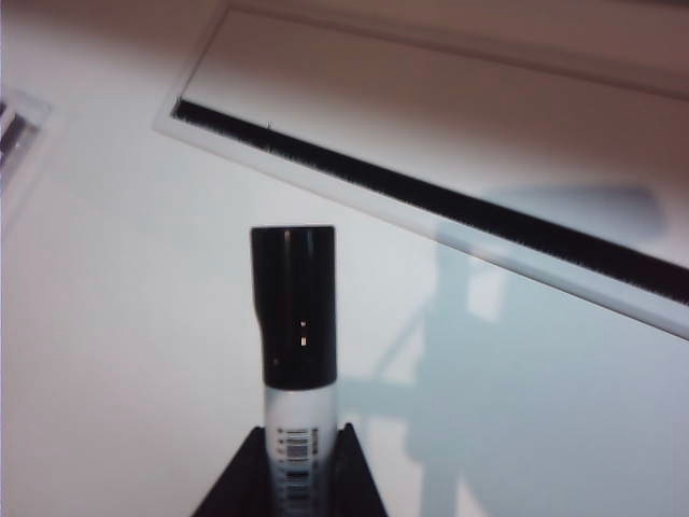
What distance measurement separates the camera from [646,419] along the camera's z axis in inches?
7.87

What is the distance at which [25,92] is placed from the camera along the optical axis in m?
0.432

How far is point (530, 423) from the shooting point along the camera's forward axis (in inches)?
8.47

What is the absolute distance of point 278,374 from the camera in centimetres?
9.0

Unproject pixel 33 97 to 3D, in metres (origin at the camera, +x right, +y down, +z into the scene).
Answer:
(-0.274, -0.138, 0.425)

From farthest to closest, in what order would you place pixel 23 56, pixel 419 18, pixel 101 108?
pixel 23 56 > pixel 101 108 > pixel 419 18

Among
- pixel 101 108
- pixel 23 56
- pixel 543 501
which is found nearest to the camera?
pixel 543 501

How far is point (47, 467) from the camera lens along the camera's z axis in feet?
1.013

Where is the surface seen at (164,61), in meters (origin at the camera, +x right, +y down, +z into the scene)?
(-0.141, -0.147, 0.372)

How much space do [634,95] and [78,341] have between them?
0.358 m

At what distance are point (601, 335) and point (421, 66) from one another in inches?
6.88

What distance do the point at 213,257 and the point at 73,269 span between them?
0.392ft

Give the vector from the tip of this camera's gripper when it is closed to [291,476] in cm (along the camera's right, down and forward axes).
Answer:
(-0.2, 0.3, -0.6)

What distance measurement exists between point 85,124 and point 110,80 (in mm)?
40

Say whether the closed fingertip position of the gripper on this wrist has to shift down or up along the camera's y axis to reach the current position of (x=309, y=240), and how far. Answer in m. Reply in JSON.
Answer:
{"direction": "up", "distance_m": 0.040}

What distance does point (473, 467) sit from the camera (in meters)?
0.219

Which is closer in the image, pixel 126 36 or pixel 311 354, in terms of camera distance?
pixel 311 354

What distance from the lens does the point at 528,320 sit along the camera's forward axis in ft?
0.744

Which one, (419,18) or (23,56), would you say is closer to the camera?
(419,18)

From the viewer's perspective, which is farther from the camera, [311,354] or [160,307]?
[160,307]

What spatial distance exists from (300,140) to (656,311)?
0.687 ft

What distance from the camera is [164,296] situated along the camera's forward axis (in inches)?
12.28

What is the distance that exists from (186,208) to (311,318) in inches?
10.25

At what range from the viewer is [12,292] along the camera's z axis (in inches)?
14.48

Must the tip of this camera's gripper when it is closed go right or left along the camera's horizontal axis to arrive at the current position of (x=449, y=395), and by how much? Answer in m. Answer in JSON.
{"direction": "right", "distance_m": 0.055}

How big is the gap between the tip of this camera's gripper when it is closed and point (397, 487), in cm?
15.3

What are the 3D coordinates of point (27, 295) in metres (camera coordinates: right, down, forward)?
(-0.237, 0.028, 0.361)
